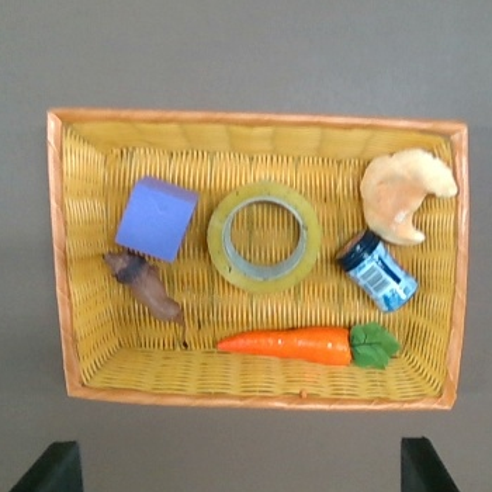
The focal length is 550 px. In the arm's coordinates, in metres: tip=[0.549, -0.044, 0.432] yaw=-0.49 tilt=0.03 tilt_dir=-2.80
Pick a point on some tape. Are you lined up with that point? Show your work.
Tape: pixel (257, 279)
Where the gripper would land: (272, 251)
Error right in the picture ~ -0.015 m
Error up in the picture ~ -0.024 m
Picture right, in the arm's axes = (cos(yaw), sin(yaw)) = (cos(-0.49), sin(-0.49)) = (0.882, -0.471)
Picture up, in the arm's axes = (-sin(yaw), cos(yaw)) = (0.471, 0.882)
Move = error right * picture right + error up * picture up = -0.015 * (0.882, -0.471) + (-0.024) * (0.471, 0.882) = (-0.025, -0.014) m
Goal = tip + move = (0.549, -0.044) + (-0.025, -0.014) = (0.524, -0.058) m
Distance to move = sqrt((-0.025)**2 + (-0.014)**2) = 0.029 m
Lined up (within 0.02 m)? 0.029 >= 0.02, so no
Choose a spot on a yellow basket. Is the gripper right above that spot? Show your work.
Yellow basket: pixel (124, 356)
Where the gripper would land: (272, 251)
Error right in the picture ~ -0.159 m
Error up in the picture ~ -0.110 m
Picture right, in the arm's axes = (cos(yaw), sin(yaw)) = (cos(-0.49), sin(-0.49)) = (0.882, -0.471)
Picture up, in the arm's axes = (-sin(yaw), cos(yaw)) = (0.471, 0.882)
Move = error right * picture right + error up * picture up = -0.159 * (0.882, -0.471) + (-0.110) * (0.471, 0.882) = (-0.192, -0.022) m
Goal = tip + move = (0.549, -0.044) + (-0.192, -0.022) = (0.357, -0.066) m
Distance to move = sqrt((-0.192)**2 + (-0.022)**2) = 0.193 m
Lined up (within 0.02 m)? 0.193 >= 0.02, so no
